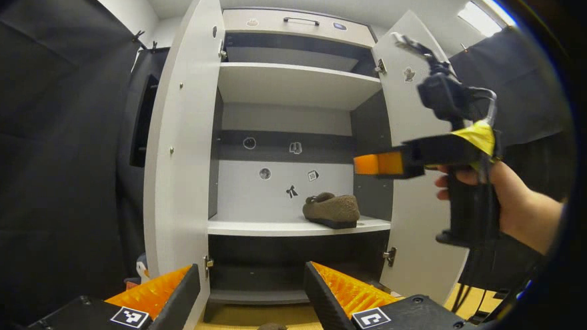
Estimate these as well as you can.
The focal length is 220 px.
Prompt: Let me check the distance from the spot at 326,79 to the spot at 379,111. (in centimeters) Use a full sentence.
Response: The direct distance between the spot at 326,79 and the spot at 379,111 works out to 18.7 centimeters.

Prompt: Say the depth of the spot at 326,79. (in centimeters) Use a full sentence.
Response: Relative to the camera, the spot at 326,79 sits at a depth of 53.5 centimeters.

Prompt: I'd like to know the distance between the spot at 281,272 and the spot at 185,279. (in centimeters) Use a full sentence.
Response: distance from the spot at 281,272 to the spot at 185,279 is roughly 56.2 centimeters

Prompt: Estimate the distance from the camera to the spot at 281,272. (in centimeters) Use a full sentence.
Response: The range from the camera to the spot at 281,272 is 58.7 centimeters.

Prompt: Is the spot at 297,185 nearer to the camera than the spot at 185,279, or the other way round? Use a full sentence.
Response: Measured from the camera, the closer of the spot at 185,279 and the spot at 297,185 is the spot at 185,279.

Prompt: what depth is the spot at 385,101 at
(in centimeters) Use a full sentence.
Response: Seen from the camera, the spot at 385,101 lies at a depth of 54.3 centimeters.

